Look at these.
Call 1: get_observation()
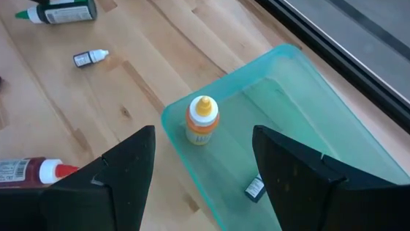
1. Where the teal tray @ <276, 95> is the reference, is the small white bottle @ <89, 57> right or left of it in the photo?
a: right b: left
b
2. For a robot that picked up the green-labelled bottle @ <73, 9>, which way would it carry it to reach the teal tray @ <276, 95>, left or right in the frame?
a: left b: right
b
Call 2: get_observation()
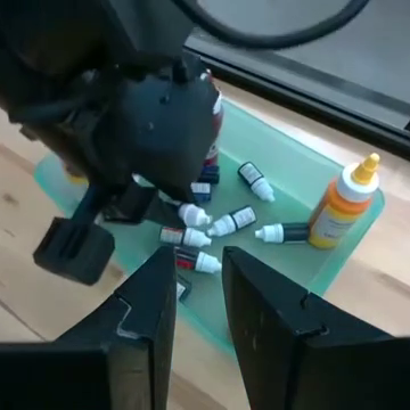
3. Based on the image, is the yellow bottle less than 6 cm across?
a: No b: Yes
b
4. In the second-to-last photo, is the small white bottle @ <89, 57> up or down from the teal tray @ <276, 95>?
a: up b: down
a
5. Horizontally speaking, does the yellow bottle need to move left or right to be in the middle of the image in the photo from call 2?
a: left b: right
a
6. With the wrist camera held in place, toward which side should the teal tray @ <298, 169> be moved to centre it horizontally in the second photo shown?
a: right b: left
b
